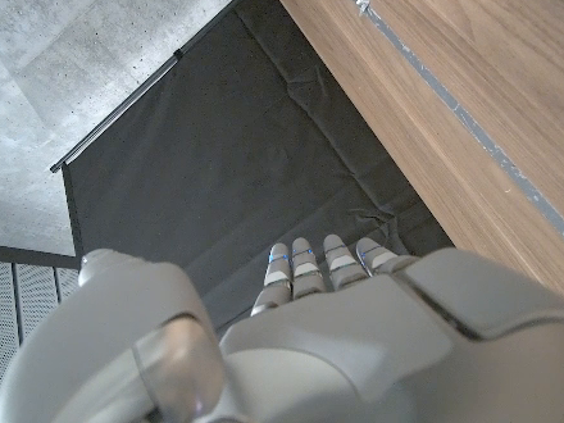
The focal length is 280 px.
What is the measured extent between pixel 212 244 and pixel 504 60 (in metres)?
0.596

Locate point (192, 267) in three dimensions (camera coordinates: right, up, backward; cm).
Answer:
(-22.1, -12.7, -68.6)

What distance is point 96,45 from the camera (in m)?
0.847

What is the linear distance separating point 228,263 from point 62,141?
0.865 meters

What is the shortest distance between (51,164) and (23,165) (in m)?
0.086

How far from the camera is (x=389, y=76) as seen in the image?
43.9 centimetres

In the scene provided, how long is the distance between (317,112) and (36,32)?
0.786 m

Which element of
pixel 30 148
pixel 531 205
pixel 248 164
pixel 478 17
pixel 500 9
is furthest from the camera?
pixel 30 148

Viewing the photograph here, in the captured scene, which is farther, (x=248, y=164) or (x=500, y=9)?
(x=248, y=164)

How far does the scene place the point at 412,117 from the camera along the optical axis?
1.434 feet

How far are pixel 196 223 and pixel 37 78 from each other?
26.26 inches

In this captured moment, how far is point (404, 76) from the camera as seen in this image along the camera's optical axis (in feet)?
1.305

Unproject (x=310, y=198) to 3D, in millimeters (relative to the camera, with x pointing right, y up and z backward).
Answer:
(62, 26, -640)

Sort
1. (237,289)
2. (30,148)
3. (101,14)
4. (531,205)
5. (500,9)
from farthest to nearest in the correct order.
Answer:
(30,148)
(101,14)
(237,289)
(531,205)
(500,9)

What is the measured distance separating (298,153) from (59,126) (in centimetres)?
89.3

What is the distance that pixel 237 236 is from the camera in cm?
67.0

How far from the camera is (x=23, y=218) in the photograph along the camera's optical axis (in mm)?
1221

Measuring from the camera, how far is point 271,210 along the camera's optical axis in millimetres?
662

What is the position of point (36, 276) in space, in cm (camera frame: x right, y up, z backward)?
(-122.8, -29.9, -134.8)

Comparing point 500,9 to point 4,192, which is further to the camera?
point 4,192

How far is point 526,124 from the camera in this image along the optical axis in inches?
10.11

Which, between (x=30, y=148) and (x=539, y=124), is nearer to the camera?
(x=539, y=124)

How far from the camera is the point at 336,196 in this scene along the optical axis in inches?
24.47
